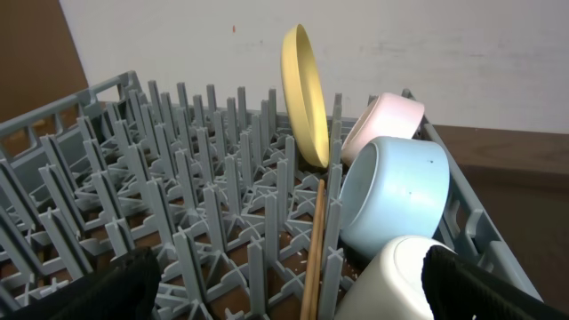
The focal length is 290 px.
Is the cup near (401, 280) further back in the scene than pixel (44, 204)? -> No.
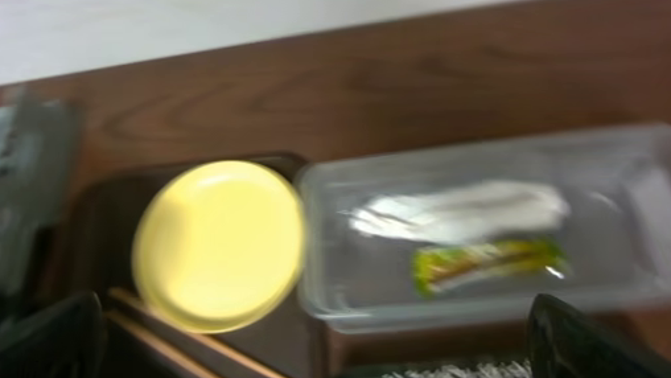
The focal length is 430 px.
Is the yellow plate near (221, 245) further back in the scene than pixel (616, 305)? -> Yes.
